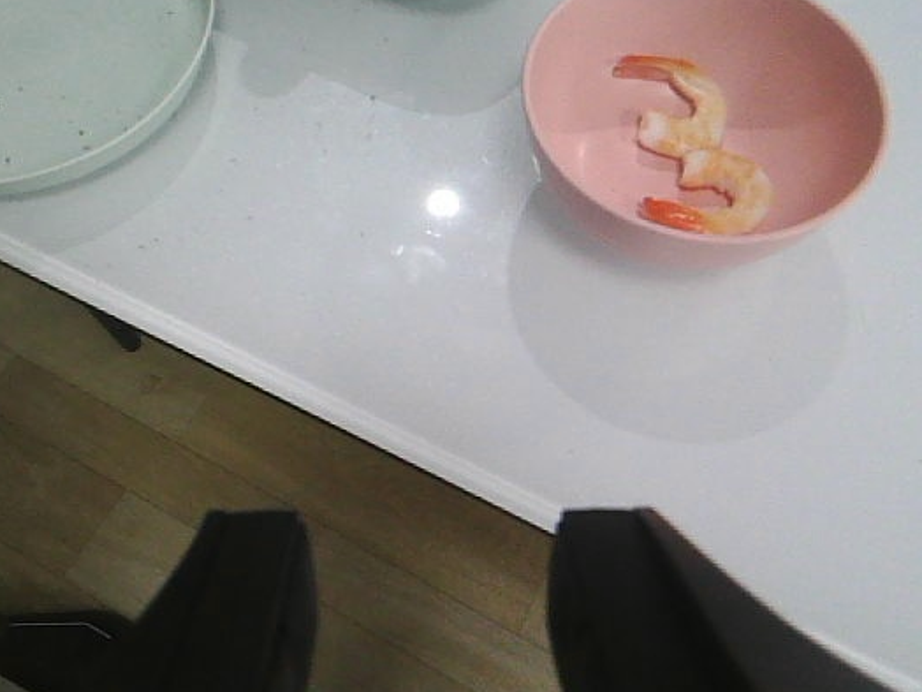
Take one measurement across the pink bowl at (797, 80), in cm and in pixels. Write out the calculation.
True size: about 13.6 cm
Edge pixels: (536, 148), (876, 71)
Size in the image = sqrt((876 - 536)^2 + (148 - 71)^2) = 349 px
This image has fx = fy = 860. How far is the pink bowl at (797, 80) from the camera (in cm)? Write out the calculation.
Distance = focal length * true size / size in the image = 860 * 13.6 / 349 = 33.5 cm
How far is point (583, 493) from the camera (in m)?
0.318
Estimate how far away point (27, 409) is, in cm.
114.8
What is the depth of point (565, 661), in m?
0.102
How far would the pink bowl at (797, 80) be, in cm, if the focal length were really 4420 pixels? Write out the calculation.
Distance = focal length * true size / size in the image = 4420 * 13.6 / 349 = 172.2 cm
